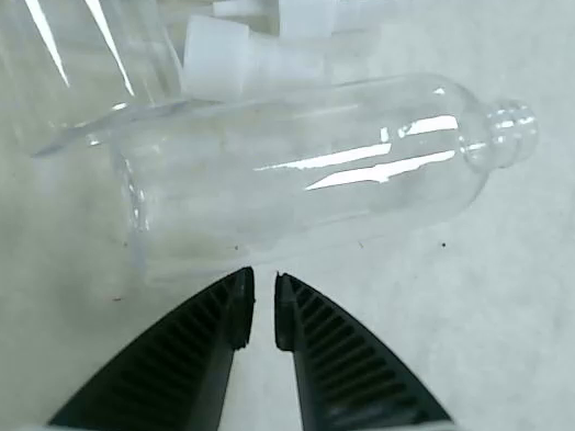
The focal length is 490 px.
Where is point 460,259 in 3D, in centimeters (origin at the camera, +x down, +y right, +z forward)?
(1.6, 6.2, 17.8)

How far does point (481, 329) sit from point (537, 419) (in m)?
0.038

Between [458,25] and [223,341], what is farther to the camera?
[458,25]

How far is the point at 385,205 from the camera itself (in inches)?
6.80

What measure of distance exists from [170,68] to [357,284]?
9.6 centimetres

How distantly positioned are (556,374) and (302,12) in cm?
15.4

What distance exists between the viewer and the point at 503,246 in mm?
182

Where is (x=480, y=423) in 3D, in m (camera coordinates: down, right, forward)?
(0.073, 0.068, 0.172)

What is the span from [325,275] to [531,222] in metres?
0.082

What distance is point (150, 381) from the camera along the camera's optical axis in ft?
0.326

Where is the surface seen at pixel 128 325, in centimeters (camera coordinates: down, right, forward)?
(3.4, -4.8, 15.0)

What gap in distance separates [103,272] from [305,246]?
0.066 m

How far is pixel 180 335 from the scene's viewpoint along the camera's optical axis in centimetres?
11.6

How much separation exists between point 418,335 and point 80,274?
11.3cm

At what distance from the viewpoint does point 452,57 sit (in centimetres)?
18.5

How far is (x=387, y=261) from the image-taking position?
17.4 cm

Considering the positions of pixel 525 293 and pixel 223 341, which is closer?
pixel 223 341

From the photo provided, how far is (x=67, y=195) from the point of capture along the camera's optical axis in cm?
15.1

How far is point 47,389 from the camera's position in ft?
0.464

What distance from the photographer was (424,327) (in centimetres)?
17.3
